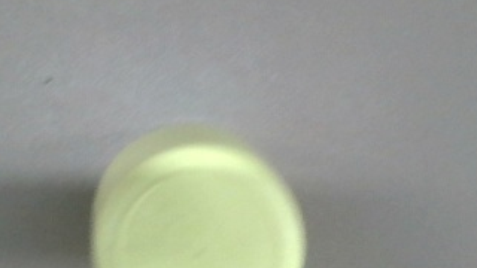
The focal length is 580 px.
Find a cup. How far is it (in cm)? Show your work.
Position in the image: (198, 238)
Edges: (90, 240), (306, 240)
Apparent size = 306 − 90 = 216 px
True size ≈ 5.8 cm
Depth = focal length × true size ÷ apparent size = 580 × 5.8 ÷ 216 = 15.6 cm
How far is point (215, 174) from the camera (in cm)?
15.2
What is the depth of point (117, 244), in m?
0.15
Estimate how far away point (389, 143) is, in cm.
24.0
